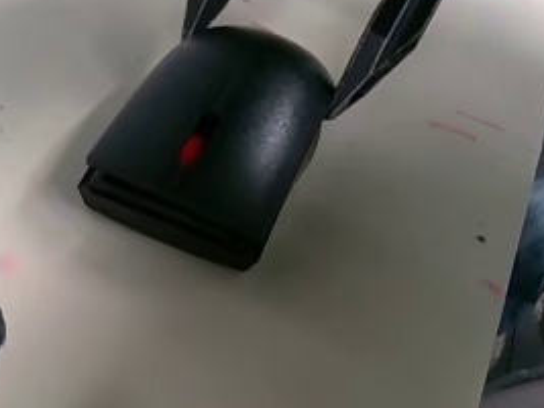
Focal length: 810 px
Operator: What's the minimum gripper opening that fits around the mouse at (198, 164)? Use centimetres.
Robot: 5.6 centimetres
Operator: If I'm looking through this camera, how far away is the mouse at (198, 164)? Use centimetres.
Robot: 23.0 centimetres
